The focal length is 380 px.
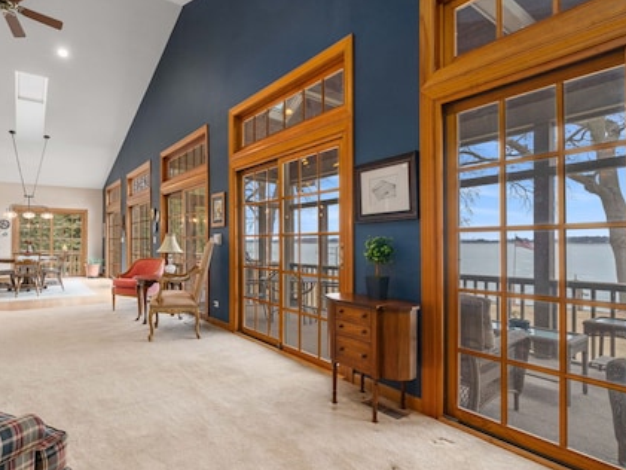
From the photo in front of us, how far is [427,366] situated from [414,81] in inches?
74.7

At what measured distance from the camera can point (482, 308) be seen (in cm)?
246

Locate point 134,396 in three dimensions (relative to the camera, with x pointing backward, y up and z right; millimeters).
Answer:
(-2557, -1165, -1295)

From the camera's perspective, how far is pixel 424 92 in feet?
8.71

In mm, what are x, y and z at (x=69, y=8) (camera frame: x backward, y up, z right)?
(-5242, 3370, -3637)

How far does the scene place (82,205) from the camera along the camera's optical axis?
35.7ft

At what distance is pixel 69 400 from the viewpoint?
241 centimetres

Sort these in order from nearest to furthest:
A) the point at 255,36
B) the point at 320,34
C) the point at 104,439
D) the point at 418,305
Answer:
1. the point at 104,439
2. the point at 418,305
3. the point at 320,34
4. the point at 255,36

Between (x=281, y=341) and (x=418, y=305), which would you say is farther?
(x=281, y=341)

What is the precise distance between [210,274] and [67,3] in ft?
14.7

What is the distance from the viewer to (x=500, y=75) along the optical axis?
7.68ft

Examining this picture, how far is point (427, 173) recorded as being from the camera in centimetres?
263

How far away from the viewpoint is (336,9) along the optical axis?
3.34 metres

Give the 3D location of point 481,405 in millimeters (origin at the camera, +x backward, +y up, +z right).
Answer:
(-2430, -1016, 968)

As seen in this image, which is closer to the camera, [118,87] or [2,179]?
[118,87]

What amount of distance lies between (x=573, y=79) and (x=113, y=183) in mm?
10421

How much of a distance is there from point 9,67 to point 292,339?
689 centimetres

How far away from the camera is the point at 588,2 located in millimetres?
2072

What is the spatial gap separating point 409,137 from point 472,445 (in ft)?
6.27

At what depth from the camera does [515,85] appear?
2366 mm

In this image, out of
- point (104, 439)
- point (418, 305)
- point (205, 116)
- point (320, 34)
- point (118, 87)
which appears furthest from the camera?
point (118, 87)

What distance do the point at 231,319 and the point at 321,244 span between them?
1.85 metres

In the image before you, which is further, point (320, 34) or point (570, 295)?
point (320, 34)
